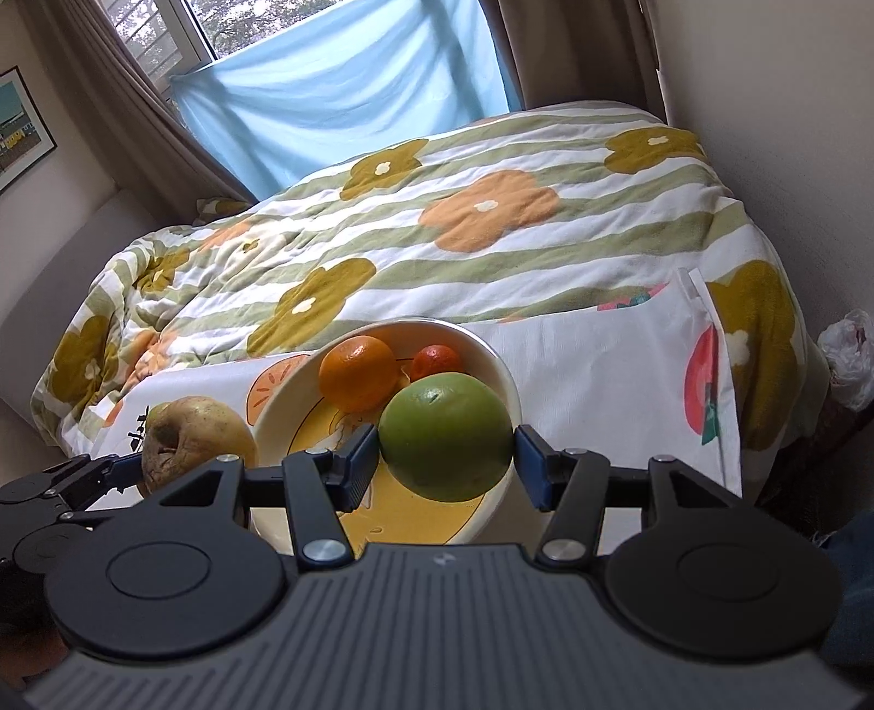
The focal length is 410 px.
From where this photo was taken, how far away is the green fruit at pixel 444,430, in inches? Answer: 4.9 inches
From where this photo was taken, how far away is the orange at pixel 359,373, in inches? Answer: 10.9 inches
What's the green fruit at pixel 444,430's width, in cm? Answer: 4.4 centimeters
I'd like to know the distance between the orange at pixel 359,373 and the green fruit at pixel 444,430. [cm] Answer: 16.2 centimeters
